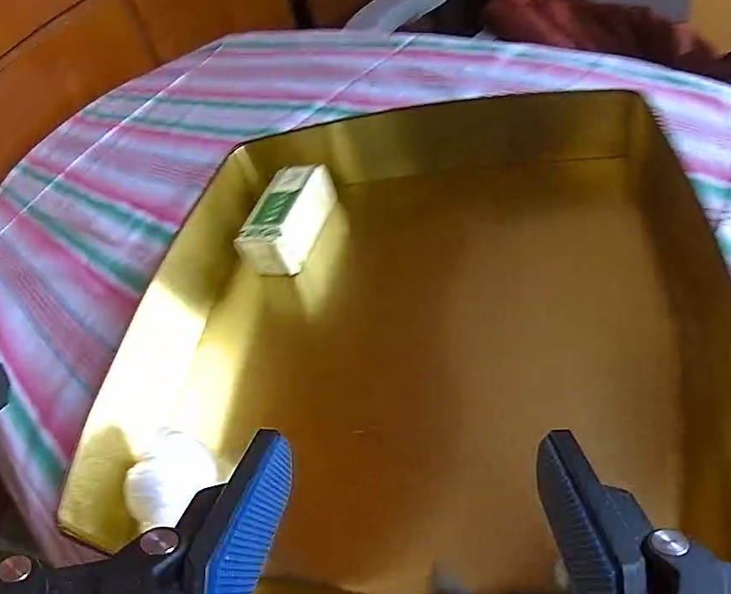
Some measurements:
Q1. What's the depth of the surface at column 100, row 304 in this frame? Round it. Answer in a sentence.
A1. That's 37 cm.

Q2. What's the as-the-crow-flies distance from the surface at column 10, row 50 to the surface at column 481, row 384? Round it. Tell me briefly.
A2. Around 89 cm, point to point.

Q3. How much distance lies between the surface at column 100, row 304 and the surface at column 712, row 366, point to point? Round it. Tell me briefly.
A3. Approximately 40 cm.

Q4. Is distance camera to the surface at column 481, row 384 smaller than 47 cm?
A4. yep

Q5. Which one's nearer, the surface at column 549, row 409 or the surface at column 665, row 2? Answer in a sentence.
A5. The surface at column 549, row 409 is nearer.

Q6. In this picture, how far from the camera is the surface at column 712, row 366? Round it. Tell me briefly.
A6. 19 cm.

